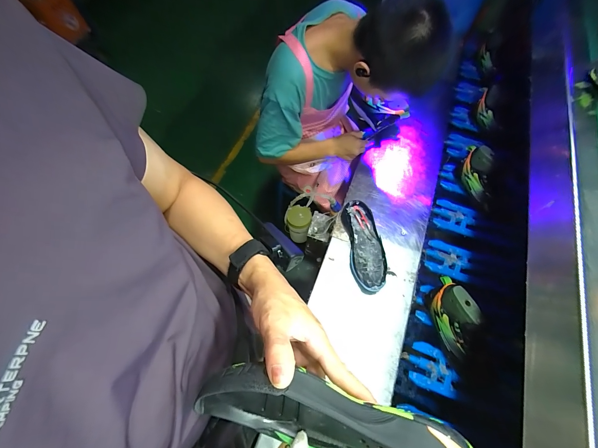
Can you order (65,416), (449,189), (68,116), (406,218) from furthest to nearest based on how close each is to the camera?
(449,189)
(406,218)
(68,116)
(65,416)

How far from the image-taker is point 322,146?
784 mm

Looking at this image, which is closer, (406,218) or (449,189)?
(406,218)

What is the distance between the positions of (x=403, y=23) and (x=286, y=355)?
0.59 metres

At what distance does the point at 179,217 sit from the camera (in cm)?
36.4

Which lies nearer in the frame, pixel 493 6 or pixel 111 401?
pixel 111 401

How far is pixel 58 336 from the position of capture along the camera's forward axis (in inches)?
6.54

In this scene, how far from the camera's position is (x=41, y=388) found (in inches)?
6.23

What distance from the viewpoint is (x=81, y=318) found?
0.18 m

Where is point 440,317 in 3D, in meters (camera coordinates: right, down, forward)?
(0.329, 0.218, 0.614)

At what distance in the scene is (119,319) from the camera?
7.93 inches

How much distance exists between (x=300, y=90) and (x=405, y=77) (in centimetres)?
24.3

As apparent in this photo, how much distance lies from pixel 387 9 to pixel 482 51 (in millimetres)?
806

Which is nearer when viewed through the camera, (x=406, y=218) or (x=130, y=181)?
(x=130, y=181)

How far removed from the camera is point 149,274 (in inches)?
8.92

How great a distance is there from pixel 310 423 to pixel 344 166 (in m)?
0.84

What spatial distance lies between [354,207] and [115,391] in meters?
0.61

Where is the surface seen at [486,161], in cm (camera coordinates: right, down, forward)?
(53.3, -17.8, 75.0)

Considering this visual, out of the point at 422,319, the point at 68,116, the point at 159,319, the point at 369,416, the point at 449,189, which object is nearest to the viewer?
the point at 68,116

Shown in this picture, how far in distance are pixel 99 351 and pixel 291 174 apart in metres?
0.84

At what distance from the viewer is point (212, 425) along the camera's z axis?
11.65 inches

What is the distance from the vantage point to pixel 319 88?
694mm

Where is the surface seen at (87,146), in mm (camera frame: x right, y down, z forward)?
(-162, -60, 202)
